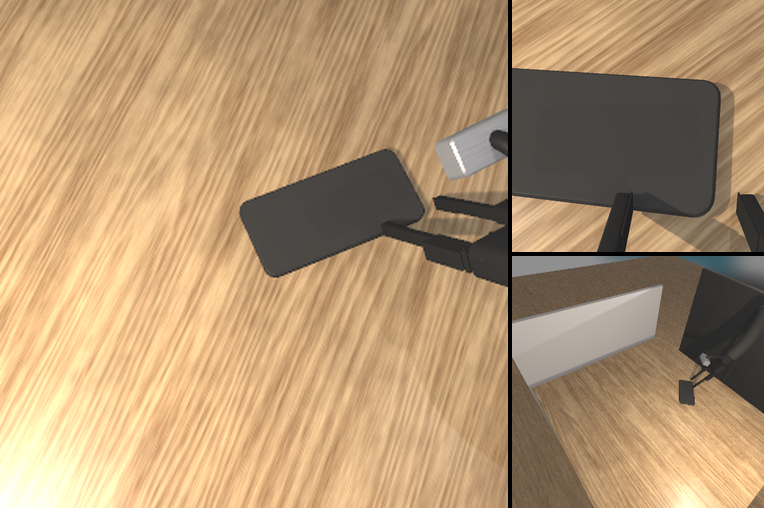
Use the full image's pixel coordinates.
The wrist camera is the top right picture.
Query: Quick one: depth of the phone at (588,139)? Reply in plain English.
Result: 6.4 in or so.
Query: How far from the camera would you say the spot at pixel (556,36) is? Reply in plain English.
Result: Approximately 8.0 in.
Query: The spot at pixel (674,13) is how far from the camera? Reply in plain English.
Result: Somewhere near 7.5 in.
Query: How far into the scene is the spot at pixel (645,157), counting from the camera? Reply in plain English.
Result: Estimated at 6.0 in.
